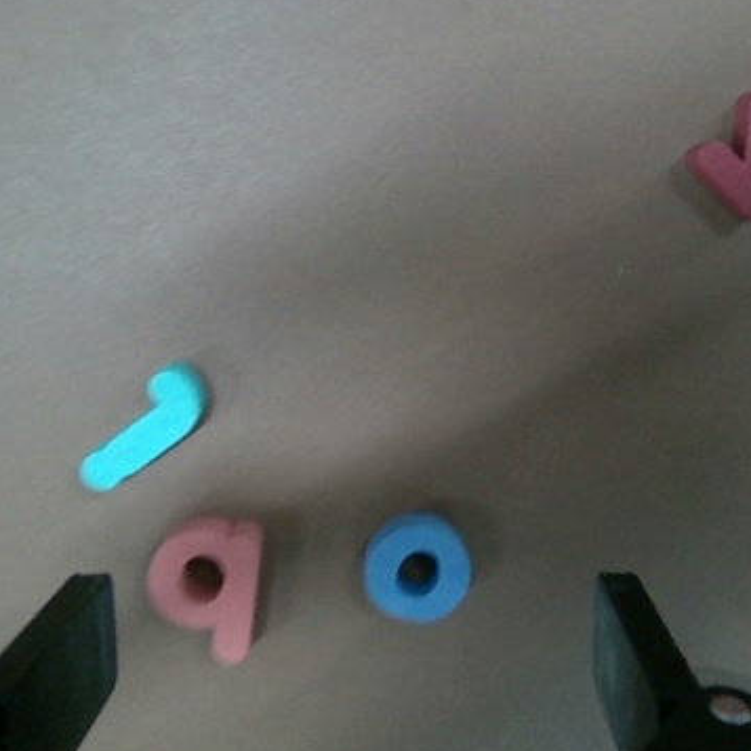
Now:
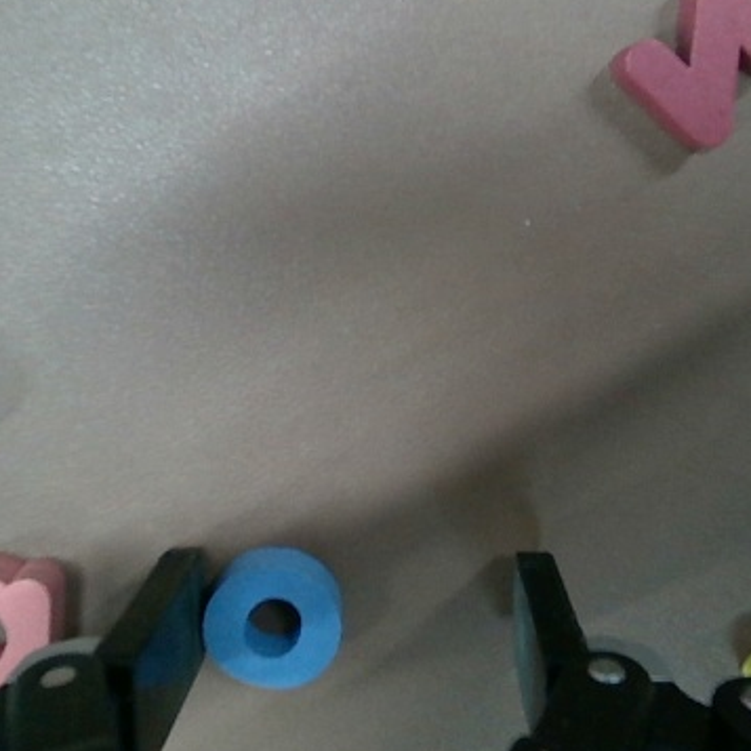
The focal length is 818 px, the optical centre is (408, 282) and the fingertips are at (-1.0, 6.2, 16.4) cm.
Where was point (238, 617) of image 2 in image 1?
[392, 567]
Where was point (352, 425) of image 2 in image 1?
[482, 420]
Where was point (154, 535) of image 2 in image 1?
[333, 502]
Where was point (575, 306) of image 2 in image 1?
[655, 334]
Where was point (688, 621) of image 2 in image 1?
[732, 578]
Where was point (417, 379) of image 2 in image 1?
[536, 387]
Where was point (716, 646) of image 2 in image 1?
out of view
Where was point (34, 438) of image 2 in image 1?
[248, 426]
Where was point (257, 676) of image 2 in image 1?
[405, 612]
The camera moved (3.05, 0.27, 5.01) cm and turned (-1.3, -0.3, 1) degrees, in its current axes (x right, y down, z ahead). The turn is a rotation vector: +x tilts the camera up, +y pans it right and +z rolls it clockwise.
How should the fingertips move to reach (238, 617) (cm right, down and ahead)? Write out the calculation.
Match in image 1: (392, 567)
Lens distortion: small
Without the rotation = (392, 567) rotated by (1.3, 0.3, -1) degrees = (401, 547)
Shift in x = 401 - 238 = 163 px
Pixels from centre = 401 - 408 = -7 px
Depth = (focal length * move right - pixels from centre * move ahead) / shift = (818 * 3.05 - (-7) * 5.01) / 163 = (2494.9 - (-35.07)) / 163 = 2529.97 / 163 = 15.5 cm
Right of the camera = (x - centre x) * depth / focal length = (238 - 408) * 15.5 / 818 = -3.2 cm
Down from the camera = (y - centre y) * depth / focal length = (617 - 282) * 15.5 / 818 = 6.3 cm
From the fingertips = (right, down, depth) - fingertips = (-3.2, 6.3, 15.5) - (-1.0, 6.2, 16.4) = (-2.2, 0.1, -0.9) cm
Is that point where the fingertips would close? maybe
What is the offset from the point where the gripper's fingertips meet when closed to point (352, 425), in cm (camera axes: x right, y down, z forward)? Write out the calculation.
Match in image 1: (482, 420)
Lens distortion: small
Without the rotation = (482, 420) rotated by (1.3, 0.3, -1) degrees = (488, 400)
Shift in x = 488 - 352 = 136 px
Pixels from centre = 488 - 408 = 80 px
Depth = (focal length * move right - pixels from centre * move ahead) / shift = (818 * 3.05 - 80 * 5.01) / 136 = (2494.9 - 400.8) / 136 = 2094.1 / 136 = 15.4 cm
Right of the camera = (x - centre x) * depth / focal length = (352 - 408) * 15.4 / 818 = -1.1 cm
Down from the camera = (y - centre y) * depth / focal length = (425 - 282) * 15.4 / 818 = 2.7 cm
From the fingertips = (right, down, depth) - fingertips = (-1.1, 2.7, 15.4) - (-1.0, 6.2, 16.4) = (-0.1, -3.5, -1.0) cm
Is that point where the fingertips would close? no
